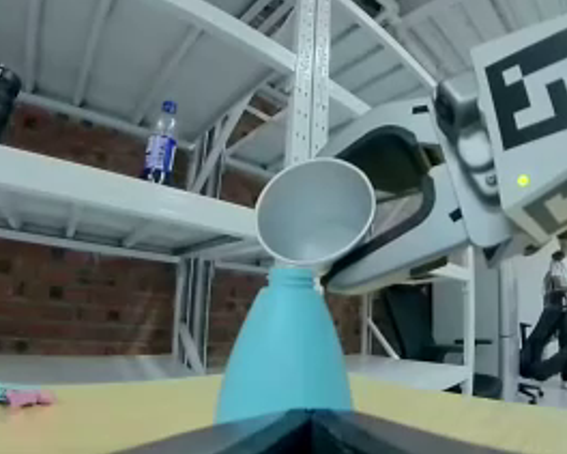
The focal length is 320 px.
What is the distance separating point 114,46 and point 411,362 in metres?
1.63

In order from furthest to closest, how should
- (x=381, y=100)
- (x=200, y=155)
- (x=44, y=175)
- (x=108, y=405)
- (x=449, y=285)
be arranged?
1. (x=449, y=285)
2. (x=381, y=100)
3. (x=200, y=155)
4. (x=44, y=175)
5. (x=108, y=405)

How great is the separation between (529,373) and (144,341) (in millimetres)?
2881

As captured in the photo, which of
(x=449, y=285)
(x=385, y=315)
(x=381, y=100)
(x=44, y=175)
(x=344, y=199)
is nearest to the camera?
(x=344, y=199)

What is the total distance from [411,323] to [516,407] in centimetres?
155.1

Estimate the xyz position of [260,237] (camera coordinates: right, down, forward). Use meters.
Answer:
(-0.014, 0.007, 0.200)

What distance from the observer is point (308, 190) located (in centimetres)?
22.0

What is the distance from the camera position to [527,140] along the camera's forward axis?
0.12 meters

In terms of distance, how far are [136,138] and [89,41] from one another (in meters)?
0.47

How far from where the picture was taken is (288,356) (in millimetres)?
143

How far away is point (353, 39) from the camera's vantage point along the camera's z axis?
45.00 inches

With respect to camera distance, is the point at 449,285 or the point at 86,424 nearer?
the point at 86,424

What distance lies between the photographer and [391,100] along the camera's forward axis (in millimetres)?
1471

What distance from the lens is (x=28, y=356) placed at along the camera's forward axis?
79.4 centimetres

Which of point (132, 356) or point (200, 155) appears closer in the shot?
point (132, 356)

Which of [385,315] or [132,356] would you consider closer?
[132,356]

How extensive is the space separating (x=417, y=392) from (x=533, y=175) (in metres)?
0.39

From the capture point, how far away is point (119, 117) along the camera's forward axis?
1.05 metres

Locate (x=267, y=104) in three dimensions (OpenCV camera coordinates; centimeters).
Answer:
(-8.6, -61.8, 159.5)

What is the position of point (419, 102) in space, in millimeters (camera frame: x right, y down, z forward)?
(91, -86, 203)

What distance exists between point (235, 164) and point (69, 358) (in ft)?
3.03

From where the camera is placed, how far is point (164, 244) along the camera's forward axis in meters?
0.97

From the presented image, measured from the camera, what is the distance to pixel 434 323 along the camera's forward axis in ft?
7.04
